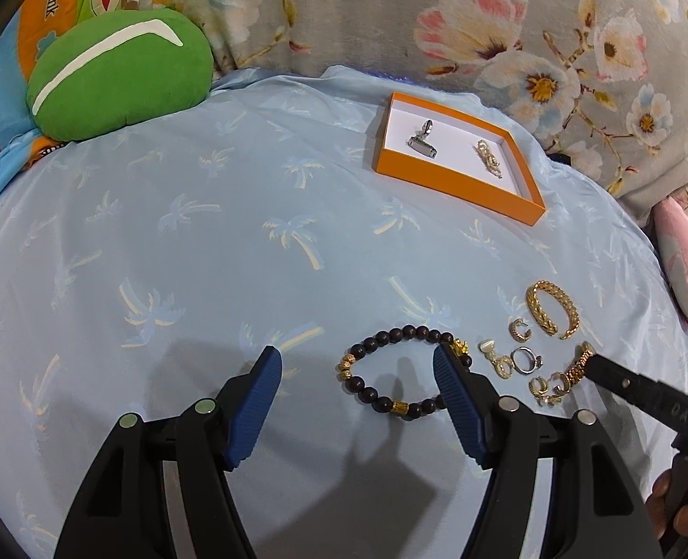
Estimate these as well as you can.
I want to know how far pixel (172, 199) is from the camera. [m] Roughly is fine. Roughly 0.20 meters from the viewpoint.
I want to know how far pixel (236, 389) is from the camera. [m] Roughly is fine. Roughly 0.08 meters from the viewpoint.
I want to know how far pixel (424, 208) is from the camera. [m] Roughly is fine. Roughly 0.25 meters from the viewpoint.
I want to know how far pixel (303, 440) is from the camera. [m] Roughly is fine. Roughly 0.11 meters from the viewpoint.
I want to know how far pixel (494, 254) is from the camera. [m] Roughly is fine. Roughly 0.23 meters from the viewpoint.
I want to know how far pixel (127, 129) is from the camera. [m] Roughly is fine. Roughly 0.27 meters from the viewpoint.
